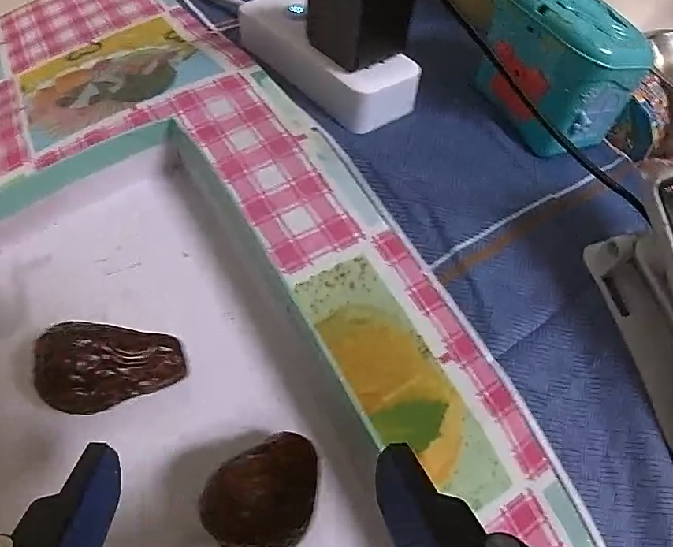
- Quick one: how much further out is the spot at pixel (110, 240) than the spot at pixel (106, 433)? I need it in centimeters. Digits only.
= 4.0
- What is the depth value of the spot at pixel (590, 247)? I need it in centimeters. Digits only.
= 22.6
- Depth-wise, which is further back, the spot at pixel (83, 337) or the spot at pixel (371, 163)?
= spot at pixel (371, 163)
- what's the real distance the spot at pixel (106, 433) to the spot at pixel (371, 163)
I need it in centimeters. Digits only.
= 16.7
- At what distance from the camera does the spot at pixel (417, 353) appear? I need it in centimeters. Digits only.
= 18.7
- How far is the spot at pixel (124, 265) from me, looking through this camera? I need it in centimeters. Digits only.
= 18.8
